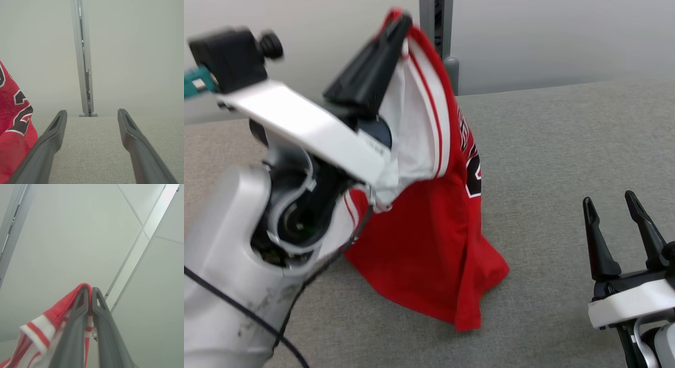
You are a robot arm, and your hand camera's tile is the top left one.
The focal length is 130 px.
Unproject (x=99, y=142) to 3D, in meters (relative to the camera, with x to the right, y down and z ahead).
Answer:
(0.019, 0.129, 0.312)

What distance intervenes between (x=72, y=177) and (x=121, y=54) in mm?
591

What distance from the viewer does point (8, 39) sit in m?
0.668

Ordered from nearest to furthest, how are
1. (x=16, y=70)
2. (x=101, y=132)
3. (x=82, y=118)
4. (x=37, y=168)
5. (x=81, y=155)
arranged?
(x=37, y=168) < (x=81, y=155) < (x=101, y=132) < (x=82, y=118) < (x=16, y=70)

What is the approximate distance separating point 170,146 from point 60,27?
661 millimetres

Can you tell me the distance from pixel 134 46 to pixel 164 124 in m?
0.416

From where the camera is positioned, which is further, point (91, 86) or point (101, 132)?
point (91, 86)

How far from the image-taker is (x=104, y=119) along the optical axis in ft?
1.479

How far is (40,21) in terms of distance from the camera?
636mm

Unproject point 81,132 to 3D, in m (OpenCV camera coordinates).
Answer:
(-0.031, 0.119, 0.362)

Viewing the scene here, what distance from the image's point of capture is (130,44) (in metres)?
0.643

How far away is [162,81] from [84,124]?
1.668ft

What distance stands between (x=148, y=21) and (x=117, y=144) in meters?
0.584

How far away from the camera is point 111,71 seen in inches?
27.10

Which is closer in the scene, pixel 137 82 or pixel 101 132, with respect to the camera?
pixel 101 132

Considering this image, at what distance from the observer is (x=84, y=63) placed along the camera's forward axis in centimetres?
69.6

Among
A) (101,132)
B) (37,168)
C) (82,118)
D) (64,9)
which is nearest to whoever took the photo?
(37,168)

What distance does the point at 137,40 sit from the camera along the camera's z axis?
0.634 meters

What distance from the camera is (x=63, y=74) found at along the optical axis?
70.6 centimetres

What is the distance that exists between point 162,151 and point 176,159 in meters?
0.029

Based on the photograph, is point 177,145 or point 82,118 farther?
point 82,118

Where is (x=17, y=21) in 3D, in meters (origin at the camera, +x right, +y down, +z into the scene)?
(-0.370, -0.349, 0.642)

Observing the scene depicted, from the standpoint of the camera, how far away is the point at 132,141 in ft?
0.241
